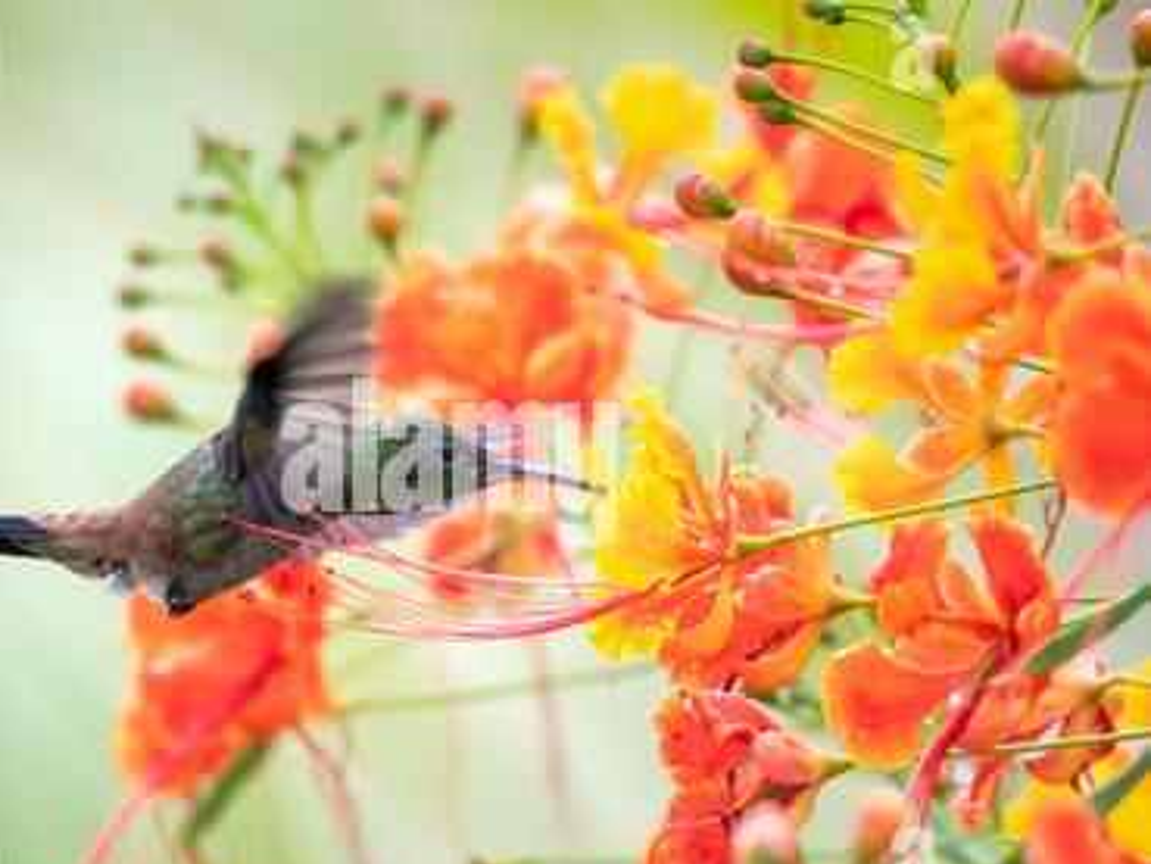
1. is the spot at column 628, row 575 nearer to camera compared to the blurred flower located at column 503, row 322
yes
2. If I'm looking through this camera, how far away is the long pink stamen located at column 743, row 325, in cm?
Close to 49.2 cm.
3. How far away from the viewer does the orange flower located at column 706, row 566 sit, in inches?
It's about 17.6 in away.
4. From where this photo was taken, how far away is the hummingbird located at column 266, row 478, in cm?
It's about 52.0 cm away.
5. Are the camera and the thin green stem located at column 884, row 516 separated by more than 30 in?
no
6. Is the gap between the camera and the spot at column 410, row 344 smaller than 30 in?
yes
